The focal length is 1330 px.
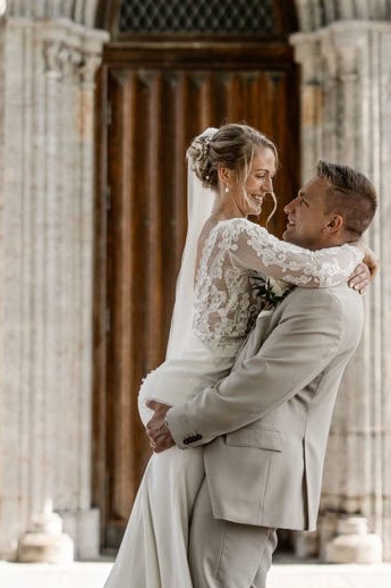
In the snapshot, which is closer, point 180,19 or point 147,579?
point 147,579

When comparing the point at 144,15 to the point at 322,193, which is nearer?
the point at 322,193

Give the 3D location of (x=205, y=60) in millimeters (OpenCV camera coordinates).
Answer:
(67, -1518, 8650)

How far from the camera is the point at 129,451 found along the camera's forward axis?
334 inches

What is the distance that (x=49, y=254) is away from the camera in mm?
8022

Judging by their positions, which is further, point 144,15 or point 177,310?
point 144,15

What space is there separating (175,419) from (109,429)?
16.5ft

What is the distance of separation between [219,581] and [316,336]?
27.1 inches

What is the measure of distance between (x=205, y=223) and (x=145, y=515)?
34.1 inches

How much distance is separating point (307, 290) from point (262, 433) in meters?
0.40

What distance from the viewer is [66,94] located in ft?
27.0

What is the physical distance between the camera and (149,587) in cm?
353

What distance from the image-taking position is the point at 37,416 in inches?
313

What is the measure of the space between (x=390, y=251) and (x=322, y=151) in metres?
0.78

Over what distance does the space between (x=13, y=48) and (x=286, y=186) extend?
1947 mm

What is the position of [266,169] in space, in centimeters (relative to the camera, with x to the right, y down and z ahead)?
(20, -35, 376)

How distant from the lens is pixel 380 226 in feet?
26.4

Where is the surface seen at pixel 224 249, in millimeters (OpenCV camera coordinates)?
(79, -121, 3584)

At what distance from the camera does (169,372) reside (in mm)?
3693

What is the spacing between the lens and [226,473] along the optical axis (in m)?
3.50

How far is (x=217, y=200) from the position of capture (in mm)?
3828
